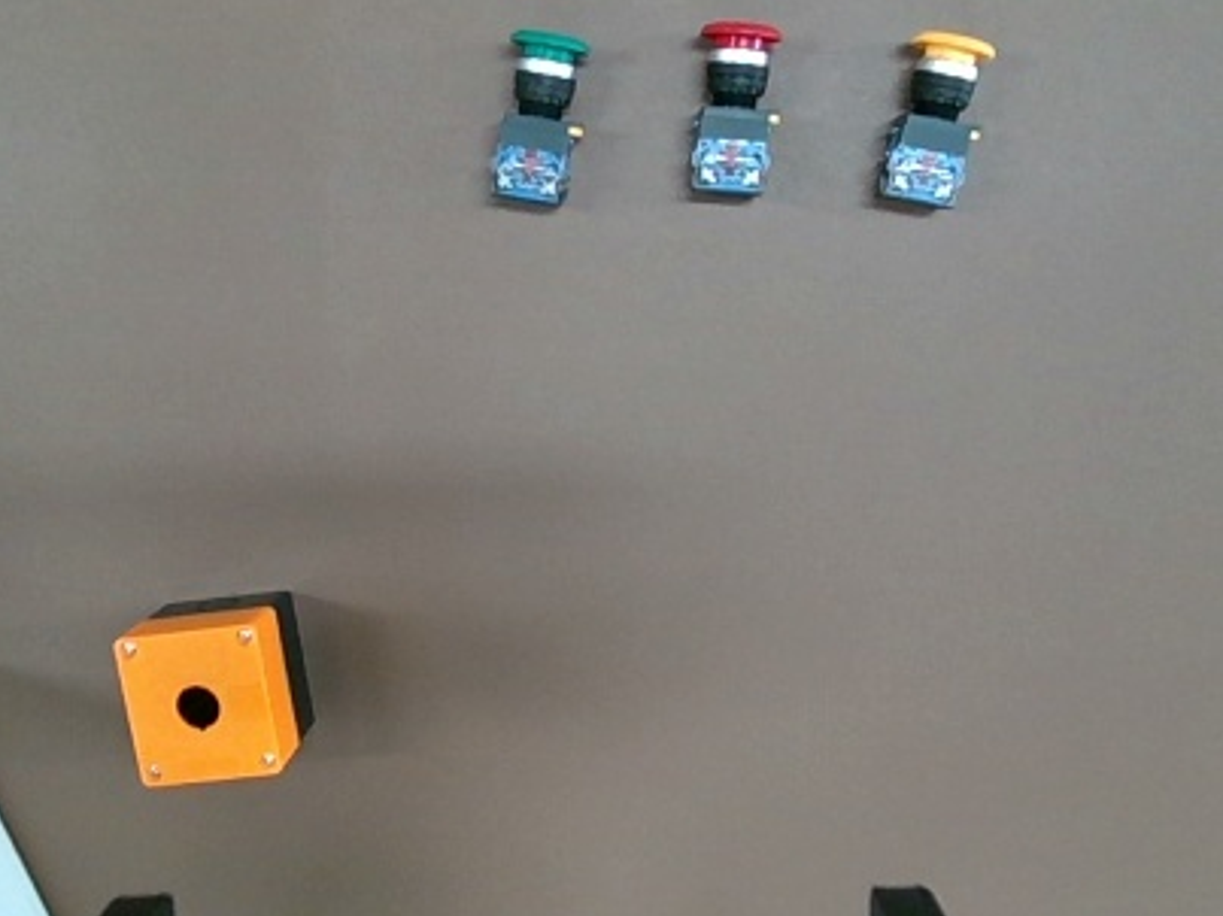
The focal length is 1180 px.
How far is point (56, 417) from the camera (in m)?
0.616
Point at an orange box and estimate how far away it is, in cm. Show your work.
Location: (213, 668)
Opposite edges: (201, 603), (229, 776)
Size in the image = sqrt((229 - 201)^2 + (776 - 603)^2) = 175 px
Physical size ≈ 8.8 cm
Depth = focal length * physical size / size in the image = 1180 * 8.8 / 175 = 59.3 cm
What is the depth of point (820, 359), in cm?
59.9
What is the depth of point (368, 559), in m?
0.625
